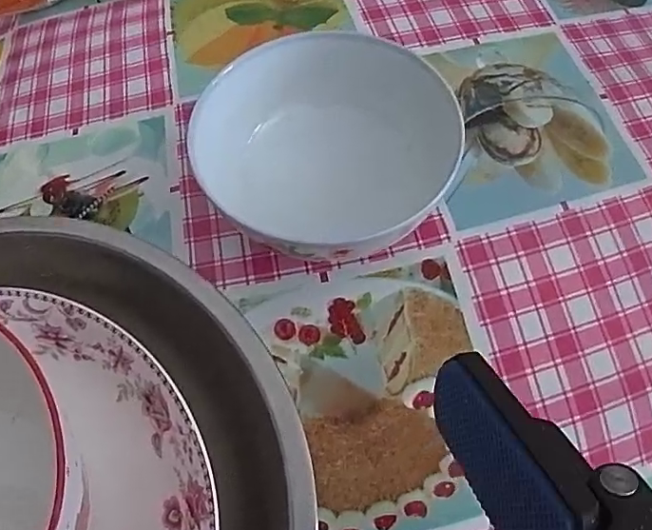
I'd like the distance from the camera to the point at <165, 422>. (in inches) 7.4 inches
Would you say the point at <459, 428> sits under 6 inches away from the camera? yep
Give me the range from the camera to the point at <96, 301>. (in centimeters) 20.6 centimeters
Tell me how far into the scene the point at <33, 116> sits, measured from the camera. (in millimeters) 324 millimeters
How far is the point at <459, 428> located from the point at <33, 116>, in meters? 0.325 meters
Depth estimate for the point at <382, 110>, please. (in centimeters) 26.5 centimeters
